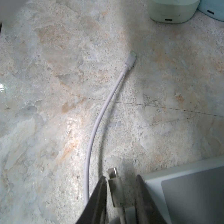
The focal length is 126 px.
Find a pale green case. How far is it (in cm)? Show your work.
Pixel: (173, 11)
Opposite edges: (148, 11), (195, 11)
Size in pixels = 195 - 148 = 47 px
Physical size: about 5.4 cm
Distance from the camera = focal length * physical size / size in pixels = 126 * 5.4 / 47 = 14.5 cm
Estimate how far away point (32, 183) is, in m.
0.123
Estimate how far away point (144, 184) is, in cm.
8.2
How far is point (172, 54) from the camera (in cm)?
14.7
